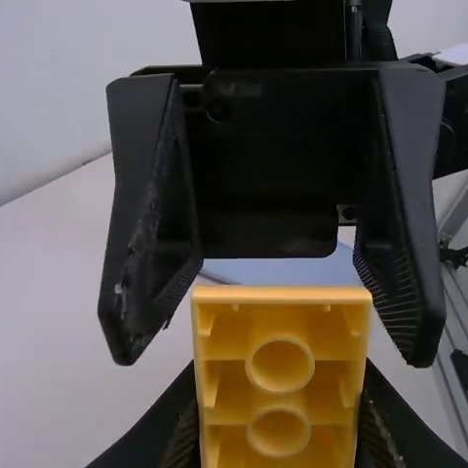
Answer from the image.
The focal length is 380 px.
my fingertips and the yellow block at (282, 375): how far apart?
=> 1.8 cm.
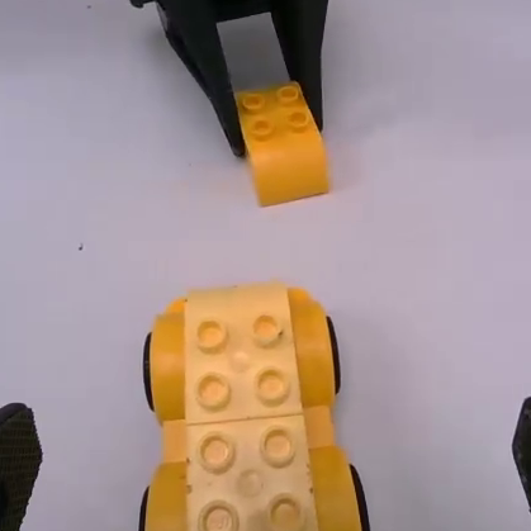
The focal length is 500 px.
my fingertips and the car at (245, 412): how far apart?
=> 4.0 cm.
